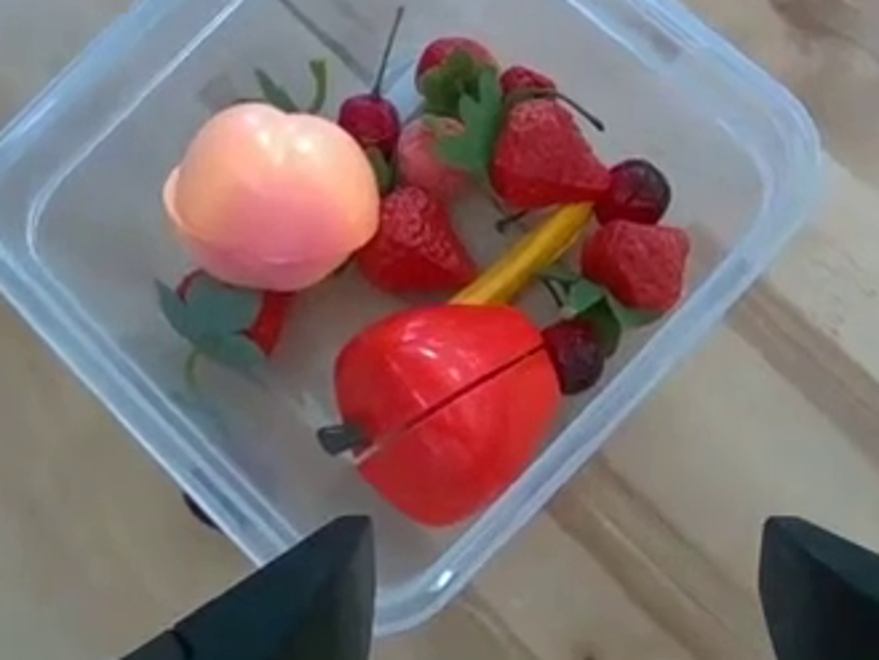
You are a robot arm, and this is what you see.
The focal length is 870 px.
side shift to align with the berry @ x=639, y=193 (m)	right: 0.028
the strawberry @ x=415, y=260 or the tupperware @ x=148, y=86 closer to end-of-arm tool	strawberry
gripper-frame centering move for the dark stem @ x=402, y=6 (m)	left: 0.048; up: 0.080
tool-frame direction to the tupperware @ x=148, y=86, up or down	up
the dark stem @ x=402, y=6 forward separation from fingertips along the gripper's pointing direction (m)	0.232
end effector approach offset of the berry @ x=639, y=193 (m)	0.168
